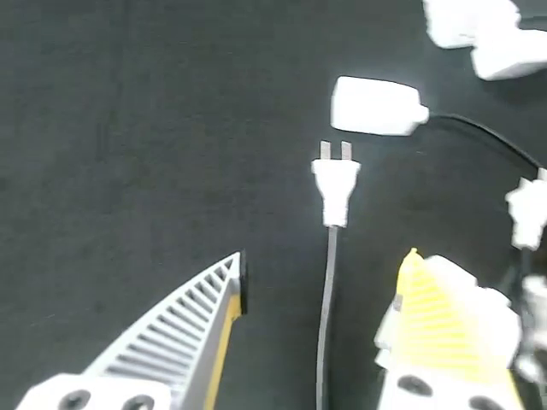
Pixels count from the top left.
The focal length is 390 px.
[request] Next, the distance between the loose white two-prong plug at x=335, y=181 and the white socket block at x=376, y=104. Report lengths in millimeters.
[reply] About 58mm.
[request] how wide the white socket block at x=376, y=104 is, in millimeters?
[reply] About 34mm.
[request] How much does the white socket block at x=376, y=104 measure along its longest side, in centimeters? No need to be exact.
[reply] About 6cm.
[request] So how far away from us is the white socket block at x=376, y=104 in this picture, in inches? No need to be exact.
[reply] About 9in.
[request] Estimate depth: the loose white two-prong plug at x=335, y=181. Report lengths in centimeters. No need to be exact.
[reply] About 22cm.
